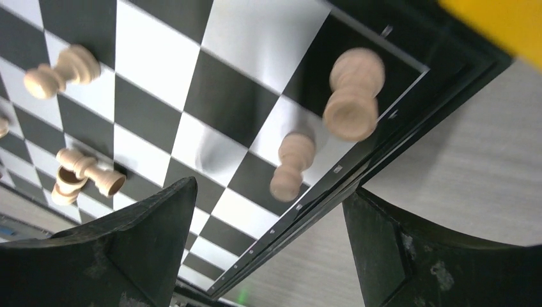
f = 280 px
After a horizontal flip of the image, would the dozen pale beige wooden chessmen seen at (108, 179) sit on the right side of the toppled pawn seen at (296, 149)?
yes
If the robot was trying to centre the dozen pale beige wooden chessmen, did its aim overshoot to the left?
no
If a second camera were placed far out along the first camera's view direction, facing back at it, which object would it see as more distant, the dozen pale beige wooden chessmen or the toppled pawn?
the toppled pawn
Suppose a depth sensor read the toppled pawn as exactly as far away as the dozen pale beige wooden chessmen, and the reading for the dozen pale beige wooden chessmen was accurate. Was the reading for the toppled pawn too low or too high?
too high
